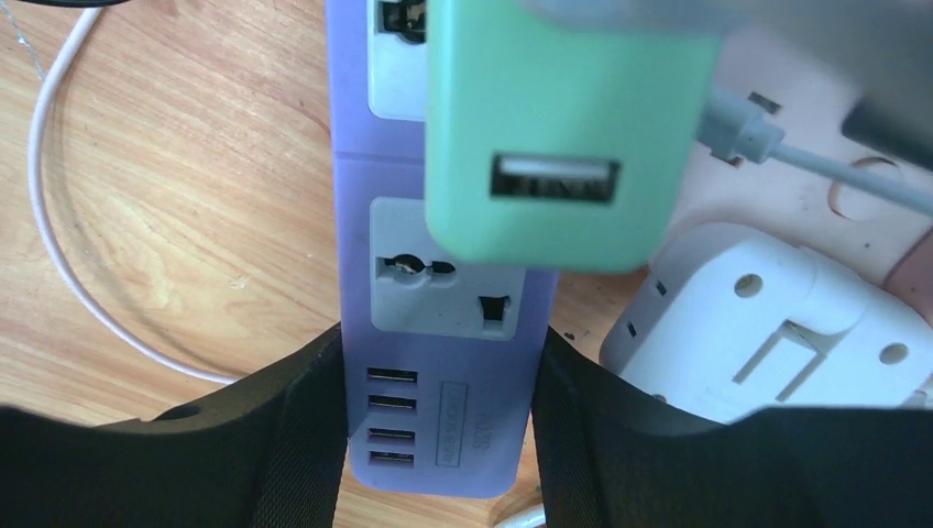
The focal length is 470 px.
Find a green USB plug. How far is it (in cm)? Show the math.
Position in the image: (564, 107)
Edges: (427, 125), (689, 149)
Apparent span = sqrt((689 - 427)^2 + (149 - 125)^2) = 263 px
True span: about 3.1 cm
Distance from the camera = focal length * true span / apparent span = 470 * 3.1 / 263 = 5.5 cm
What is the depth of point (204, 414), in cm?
7.1
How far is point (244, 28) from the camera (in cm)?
12.4
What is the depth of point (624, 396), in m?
0.081
